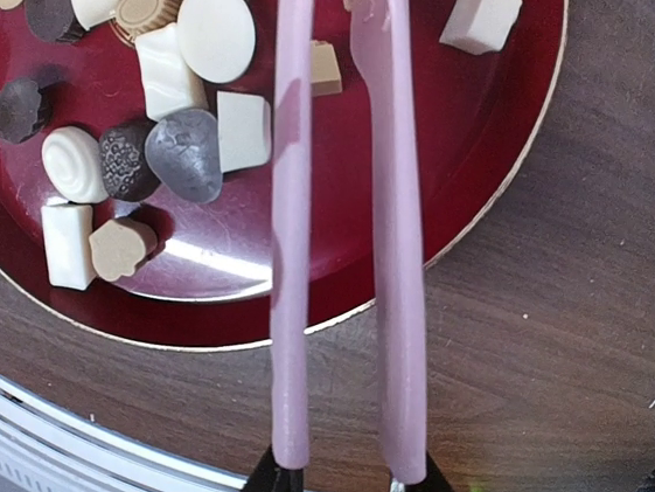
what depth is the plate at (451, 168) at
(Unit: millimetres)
Around 149 mm
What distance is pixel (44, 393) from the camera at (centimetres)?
Around 19.3 cm
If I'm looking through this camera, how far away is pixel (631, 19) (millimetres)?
Around 128 mm
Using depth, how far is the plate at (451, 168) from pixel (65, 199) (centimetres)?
Around 17.0 cm
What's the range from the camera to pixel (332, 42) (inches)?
Around 5.4 in
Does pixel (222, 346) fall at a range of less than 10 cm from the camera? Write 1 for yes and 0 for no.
0
